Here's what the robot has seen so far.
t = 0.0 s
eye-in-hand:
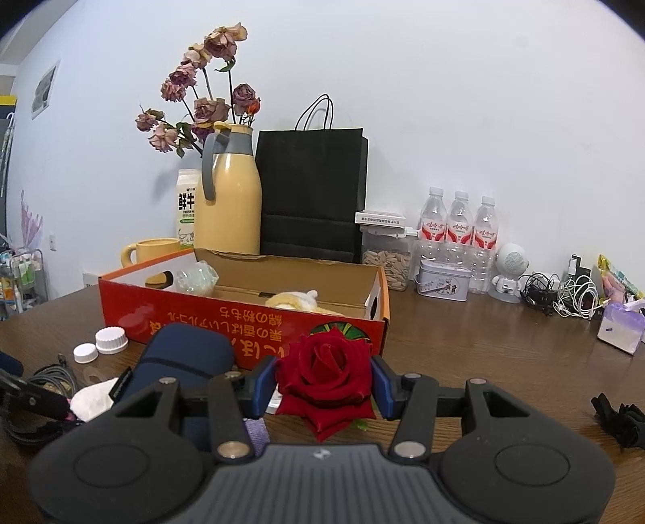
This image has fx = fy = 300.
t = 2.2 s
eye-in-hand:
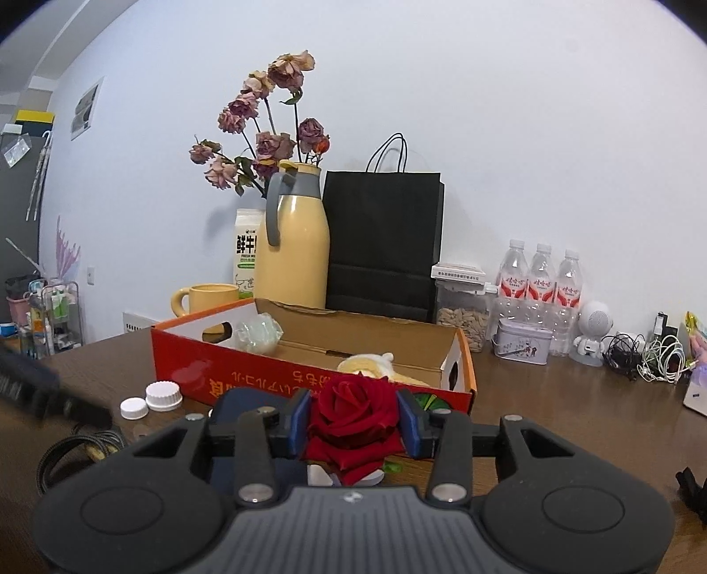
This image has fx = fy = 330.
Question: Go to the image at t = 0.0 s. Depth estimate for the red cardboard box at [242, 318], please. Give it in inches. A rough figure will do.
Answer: 10 inches

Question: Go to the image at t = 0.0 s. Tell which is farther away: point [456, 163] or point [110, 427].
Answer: point [456, 163]

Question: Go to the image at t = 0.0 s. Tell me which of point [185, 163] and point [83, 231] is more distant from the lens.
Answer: point [83, 231]

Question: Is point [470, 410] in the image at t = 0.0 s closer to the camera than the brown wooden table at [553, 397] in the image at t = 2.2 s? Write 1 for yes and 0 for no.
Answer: 1

